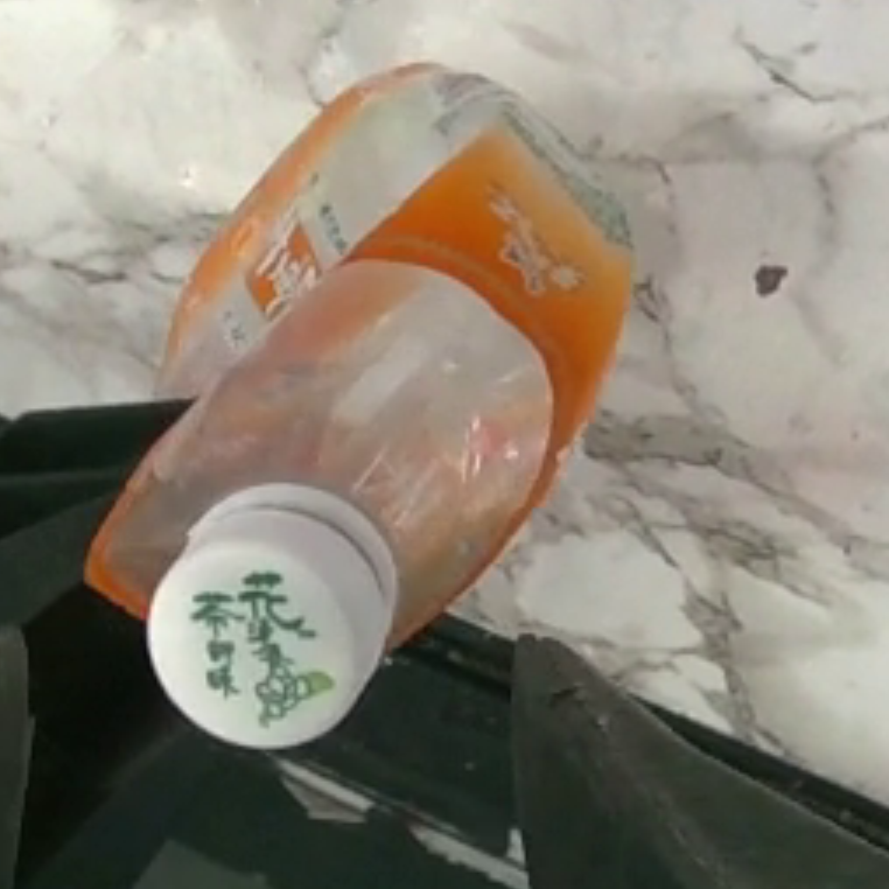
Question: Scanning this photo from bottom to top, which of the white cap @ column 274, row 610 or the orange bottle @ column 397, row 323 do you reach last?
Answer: the orange bottle

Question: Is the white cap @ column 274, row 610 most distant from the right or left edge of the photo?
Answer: right

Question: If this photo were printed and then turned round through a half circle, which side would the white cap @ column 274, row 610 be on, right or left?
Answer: right

